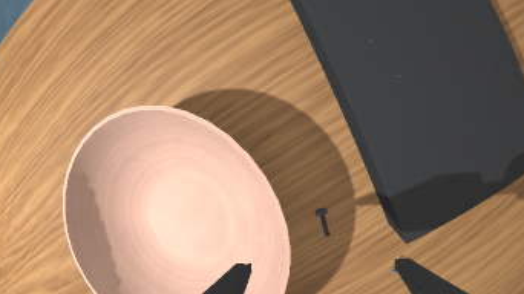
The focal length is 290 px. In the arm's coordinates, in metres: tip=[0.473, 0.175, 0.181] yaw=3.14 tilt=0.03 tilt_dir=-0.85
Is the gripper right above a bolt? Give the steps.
Bolt: pixel (324, 221)
Going straight down, the gripper lands at: (318, 216)
Gap right in the image ~ 0.004 m
Gap up in the image ~ -0.002 m
Image right, in the arm's axes = (cos(yaw), sin(yaw)) = (cos(3.14), sin(3.14)) = (-1.000, 0.002)
Image up, in the arm's axes = (-sin(yaw), cos(yaw)) = (-0.002, -1.000)
Move = gap right * image right + gap up * image up = 0.004 * (-1.000, 0.002) + (-0.002) * (-0.002, -1.000) = (-0.004, 0.002) m
Target = tip + move = (0.473, 0.175) + (-0.004, 0.002) = (0.469, 0.177) m
Distance to move = sqrt((-0.004)**2 + 0.002**2) = 0.004 m
Lined up (within 0.02 m)? 0.004 < 0.02, so yes
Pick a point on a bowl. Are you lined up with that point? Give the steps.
Bowl: pixel (172, 218)
Going straight down, the gripper lands at: (318, 216)
Gap right in the image ~ -0.124 m
Gap up in the image ~ -0.004 m
Image right, in the arm's axes = (cos(yaw), sin(yaw)) = (cos(3.14), sin(3.14)) = (-1.000, 0.002)
Image up, in the arm's axes = (-sin(yaw), cos(yaw)) = (-0.002, -1.000)
Move = gap right * image right + gap up * image up = -0.124 * (-1.000, 0.002) + (-0.004) * (-0.002, -1.000) = (0.124, 0.004) m
Target = tip + move = (0.473, 0.175) + (0.124, 0.004) = (0.597, 0.179) m
Distance to move = sqrt(0.124**2 + 0.004**2) = 0.124 m
Lined up (within 0.02 m)? 0.124 >= 0.02, so no
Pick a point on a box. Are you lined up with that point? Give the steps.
Box: pixel (412, 62)
Going straight down, the gripper lands at: (318, 216)
Gap right in the image ~ 0.061 m
Gap up in the image ~ 0.112 m
Image right, in the arm's axes = (cos(yaw), sin(yaw)) = (cos(3.14), sin(3.14)) = (-1.000, 0.002)
Image up, in the arm's axes = (-sin(yaw), cos(yaw)) = (-0.002, -1.000)
Move = gap right * image right + gap up * image up = 0.061 * (-1.000, 0.002) + 0.112 * (-0.002, -1.000) = (-0.061, -0.112) m
Target = tip + move = (0.473, 0.175) + (-0.061, -0.112) = (0.412, 0.063) m
Distance to move = sqrt((-0.061)**2 + (-0.112)**2) = 0.128 m
Lined up (within 0.02 m)? 0.128 >= 0.02, so no
